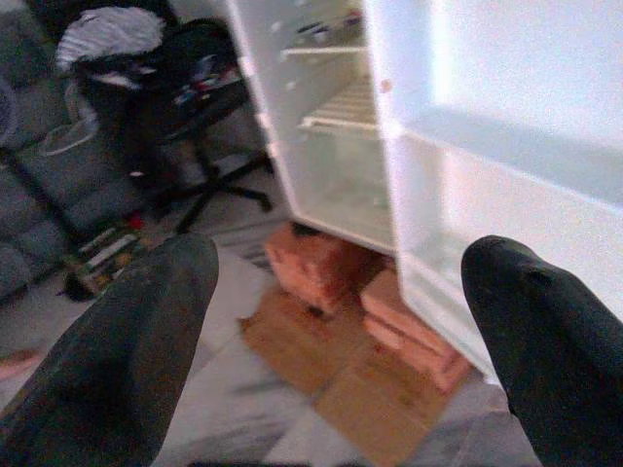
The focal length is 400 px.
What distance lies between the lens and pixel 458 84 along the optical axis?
472 mm

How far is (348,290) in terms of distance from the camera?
108.1 cm

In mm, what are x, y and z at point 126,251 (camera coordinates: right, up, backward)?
(-626, -60, -1332)

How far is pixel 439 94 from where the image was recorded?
0.50 meters

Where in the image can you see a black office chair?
[201, 109]

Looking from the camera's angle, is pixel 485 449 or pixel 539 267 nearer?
pixel 539 267

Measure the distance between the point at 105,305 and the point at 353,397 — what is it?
2.971 ft

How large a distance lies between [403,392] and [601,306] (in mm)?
891

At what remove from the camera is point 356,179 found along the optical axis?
98.1 cm

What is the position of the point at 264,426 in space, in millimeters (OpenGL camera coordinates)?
(-109, -435, -892)

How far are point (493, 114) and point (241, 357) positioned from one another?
84.6 centimetres

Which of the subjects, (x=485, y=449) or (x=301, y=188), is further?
(x=301, y=188)

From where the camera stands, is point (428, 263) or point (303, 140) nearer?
point (428, 263)

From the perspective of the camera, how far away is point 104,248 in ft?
4.35

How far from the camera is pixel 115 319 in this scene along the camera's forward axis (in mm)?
63

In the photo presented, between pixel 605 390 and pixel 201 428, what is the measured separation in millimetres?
1011

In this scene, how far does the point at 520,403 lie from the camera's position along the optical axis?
7.8cm

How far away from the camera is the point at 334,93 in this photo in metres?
0.97
